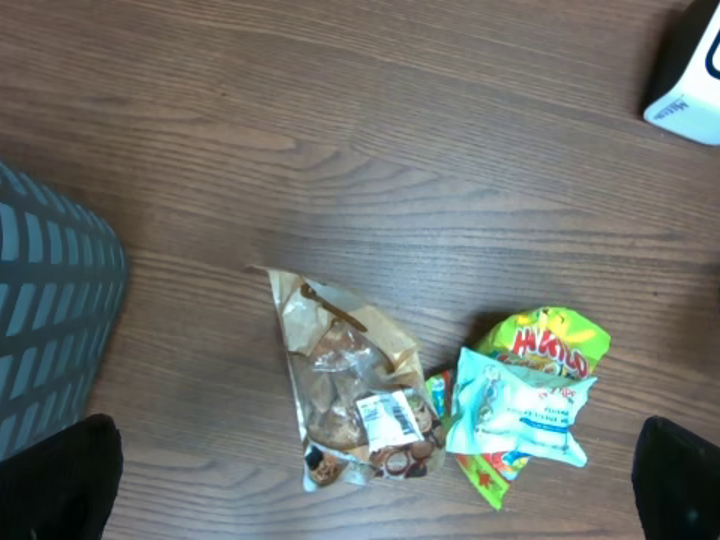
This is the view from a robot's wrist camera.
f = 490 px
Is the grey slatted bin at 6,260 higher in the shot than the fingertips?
yes

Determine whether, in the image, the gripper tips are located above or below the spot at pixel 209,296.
below

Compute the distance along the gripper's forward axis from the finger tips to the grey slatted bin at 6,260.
11 centimetres

